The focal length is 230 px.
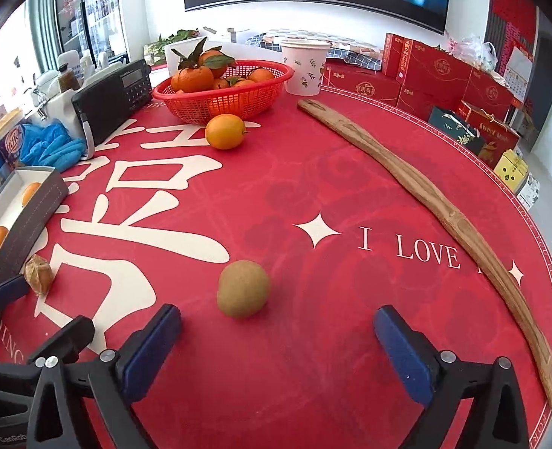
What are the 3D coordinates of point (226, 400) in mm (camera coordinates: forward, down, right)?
(83, 81, -23)

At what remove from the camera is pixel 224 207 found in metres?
0.16

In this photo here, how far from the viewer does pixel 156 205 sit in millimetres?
162

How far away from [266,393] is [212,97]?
0.23 m

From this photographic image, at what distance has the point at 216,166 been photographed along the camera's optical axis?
0.19 meters

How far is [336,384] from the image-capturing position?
0.288 feet

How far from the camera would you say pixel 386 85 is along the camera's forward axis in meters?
0.99

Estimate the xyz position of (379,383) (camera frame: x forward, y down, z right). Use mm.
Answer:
(86, 77, 51)

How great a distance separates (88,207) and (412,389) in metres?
0.26

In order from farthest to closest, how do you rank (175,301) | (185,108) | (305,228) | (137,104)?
1. (137,104)
2. (185,108)
3. (305,228)
4. (175,301)

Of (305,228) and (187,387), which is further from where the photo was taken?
(305,228)

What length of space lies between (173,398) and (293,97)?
35.2cm

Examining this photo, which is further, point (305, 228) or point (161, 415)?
point (305, 228)

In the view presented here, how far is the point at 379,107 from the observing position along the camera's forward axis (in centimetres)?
29.6

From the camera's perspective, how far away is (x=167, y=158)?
0.20 meters

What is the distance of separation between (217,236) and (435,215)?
0.546 ft

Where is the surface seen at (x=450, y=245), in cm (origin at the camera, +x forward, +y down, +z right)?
(13.8, 1.3, 13.1)

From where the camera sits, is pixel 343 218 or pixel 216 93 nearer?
pixel 343 218

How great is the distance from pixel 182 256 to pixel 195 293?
0.088 ft

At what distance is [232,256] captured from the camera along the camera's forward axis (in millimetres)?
134

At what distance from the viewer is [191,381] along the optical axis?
0.289 feet

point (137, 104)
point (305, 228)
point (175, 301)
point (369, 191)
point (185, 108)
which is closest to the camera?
point (175, 301)

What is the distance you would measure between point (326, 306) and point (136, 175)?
196 millimetres
